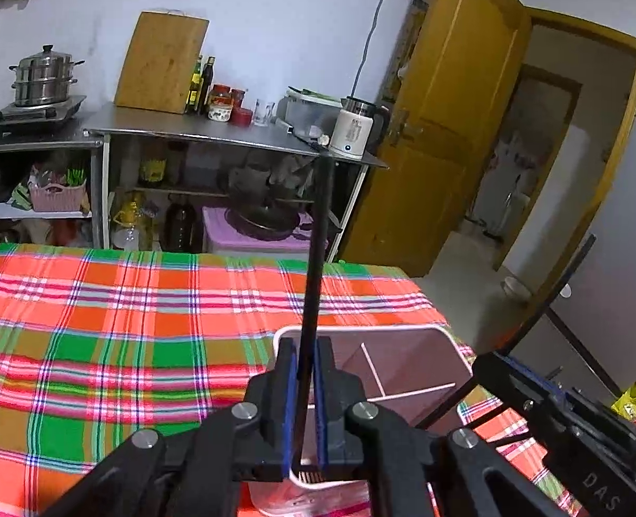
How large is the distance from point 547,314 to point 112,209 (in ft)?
5.738

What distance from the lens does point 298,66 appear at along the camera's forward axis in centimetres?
135.1

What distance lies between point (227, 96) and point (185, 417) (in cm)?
135.9

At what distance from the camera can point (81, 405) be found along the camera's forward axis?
209 mm

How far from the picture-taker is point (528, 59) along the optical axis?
7.157 ft

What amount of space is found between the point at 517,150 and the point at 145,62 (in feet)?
12.351

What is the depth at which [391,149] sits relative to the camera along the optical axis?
140.6cm

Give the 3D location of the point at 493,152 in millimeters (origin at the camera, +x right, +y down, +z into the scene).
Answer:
(1929, -1155, 3049)

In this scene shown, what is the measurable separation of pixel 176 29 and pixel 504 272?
3108 mm

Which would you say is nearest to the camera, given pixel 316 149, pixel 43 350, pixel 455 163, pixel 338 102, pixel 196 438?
pixel 196 438

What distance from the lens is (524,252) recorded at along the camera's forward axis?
2.542 metres

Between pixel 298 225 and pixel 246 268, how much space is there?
949mm

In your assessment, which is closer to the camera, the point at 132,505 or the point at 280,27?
the point at 132,505

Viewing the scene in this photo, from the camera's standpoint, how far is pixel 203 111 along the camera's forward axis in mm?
1251

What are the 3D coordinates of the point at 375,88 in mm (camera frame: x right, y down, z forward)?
(322, -924, 1577)

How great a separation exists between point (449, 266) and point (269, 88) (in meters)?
1.922

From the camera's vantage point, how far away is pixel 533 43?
2.074 meters

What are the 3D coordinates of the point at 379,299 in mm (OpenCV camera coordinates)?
(101, 66, 522)

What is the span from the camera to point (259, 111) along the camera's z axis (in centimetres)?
131.3

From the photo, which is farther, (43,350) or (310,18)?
(310,18)

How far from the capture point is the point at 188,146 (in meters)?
1.265

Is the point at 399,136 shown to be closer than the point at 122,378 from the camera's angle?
No

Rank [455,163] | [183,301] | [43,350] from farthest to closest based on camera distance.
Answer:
[455,163] > [183,301] > [43,350]
